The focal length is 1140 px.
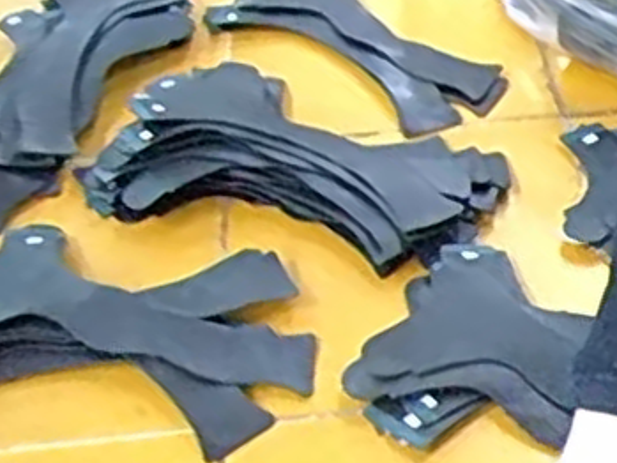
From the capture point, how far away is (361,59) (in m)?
0.711

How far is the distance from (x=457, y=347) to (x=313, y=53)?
26.7 centimetres

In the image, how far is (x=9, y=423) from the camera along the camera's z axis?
1.798ft

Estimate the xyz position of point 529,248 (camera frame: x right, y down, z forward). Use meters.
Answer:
(0.116, 0.009, 0.591)

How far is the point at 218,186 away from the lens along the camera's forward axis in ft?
2.063

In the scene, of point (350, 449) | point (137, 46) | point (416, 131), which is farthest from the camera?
point (137, 46)

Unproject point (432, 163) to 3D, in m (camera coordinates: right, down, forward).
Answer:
(0.068, -0.037, 0.623)

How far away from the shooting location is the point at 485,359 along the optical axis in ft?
1.715

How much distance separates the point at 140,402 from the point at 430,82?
0.271 metres

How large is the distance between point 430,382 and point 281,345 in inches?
3.02

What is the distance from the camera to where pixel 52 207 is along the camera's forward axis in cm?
65.1

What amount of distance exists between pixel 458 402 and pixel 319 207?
0.480ft

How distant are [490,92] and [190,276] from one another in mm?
218

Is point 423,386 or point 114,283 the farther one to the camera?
point 114,283

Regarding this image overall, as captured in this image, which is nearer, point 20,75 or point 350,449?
point 350,449

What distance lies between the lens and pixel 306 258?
1.959 feet

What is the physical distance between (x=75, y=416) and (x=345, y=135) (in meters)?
0.226

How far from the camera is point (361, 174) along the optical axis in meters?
0.621

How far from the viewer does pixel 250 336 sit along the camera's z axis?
0.555m

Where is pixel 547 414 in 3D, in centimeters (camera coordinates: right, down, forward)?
(10.7, 8.2, 50.4)

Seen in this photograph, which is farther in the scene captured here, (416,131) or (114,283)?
(416,131)

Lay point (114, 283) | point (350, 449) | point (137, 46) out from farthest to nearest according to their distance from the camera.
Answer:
point (137, 46)
point (114, 283)
point (350, 449)

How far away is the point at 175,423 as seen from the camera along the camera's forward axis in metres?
0.535
